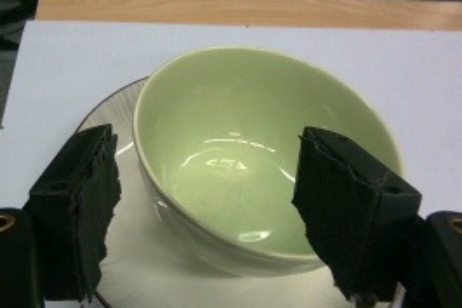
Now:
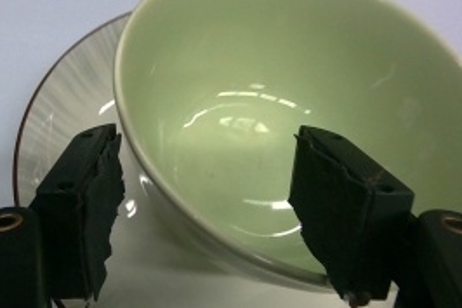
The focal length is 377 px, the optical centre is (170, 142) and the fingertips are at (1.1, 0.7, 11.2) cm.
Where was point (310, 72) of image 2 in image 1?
[273, 121]
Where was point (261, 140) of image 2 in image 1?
[240, 175]
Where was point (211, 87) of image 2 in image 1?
[200, 136]
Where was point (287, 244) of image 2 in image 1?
[273, 245]
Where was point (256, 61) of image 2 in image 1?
[234, 115]
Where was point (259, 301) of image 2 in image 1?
[246, 296]
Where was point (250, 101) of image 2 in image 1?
[230, 145]
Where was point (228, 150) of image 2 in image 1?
[215, 183]
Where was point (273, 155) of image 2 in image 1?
[251, 186]
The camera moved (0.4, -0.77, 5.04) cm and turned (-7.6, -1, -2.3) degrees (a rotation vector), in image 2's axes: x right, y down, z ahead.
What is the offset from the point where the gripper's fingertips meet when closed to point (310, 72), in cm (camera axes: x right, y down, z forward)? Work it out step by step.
Match in image 1: (273, 121)
Lens distortion: small
With the camera's turn undone = (273, 121) rotated by (7.6, 1, 2.3) degrees = (284, 74)
Disparity in x = 284 - 310 = -26 px
Pixels from centre = 284 - 170 = 114 px
Depth = (focal length * move right - pixels from centre * move ahead) / disparity = (377 * 0.4 - 114 * 5.04) / (-26) = (150.8 - 574.56) / (-26) = -423.76 / (-26) = 16.3 cm
Right of the camera = (x - centre x) * depth / focal length = (310 - 170) * 16.3 / 377 = 6.1 cm
Down from the camera = (y - centre y) * depth / focal length = (72 - 142) * 16.3 / 377 = -3.0 cm
From the fingertips = (right, down, depth) - fingertips = (6.1, -3.0, 16.3) - (1.1, 0.7, 11.2) = (5.0, -3.7, 5.1) cm
Between the fingers? no
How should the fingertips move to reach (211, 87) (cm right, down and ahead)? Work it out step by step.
Match in image 1: (200, 136)
Lens distortion: small
With the camera's turn undone = (200, 136) rotated by (7.6, 1, 2.3) degrees = (208, 87)
Disparity in x = 208 - 211 = -3 px, too small to triangulate
Depth: about 17.4 cm
Right of the camera = (x - centre x) * depth / focal length = (211 - 170) * 17.4 / 377 = 1.9 cm
Down from the camera = (y - centre y) * depth / focal length = (87 - 142) * 17.4 / 377 = -2.5 cm
From the fingertips = (right, down, depth) - fingertips = (1.9, -2.5, 17.4) - (1.1, 0.7, 11.2) = (0.8, -3.2, 6.2) cm
Between the fingers? no
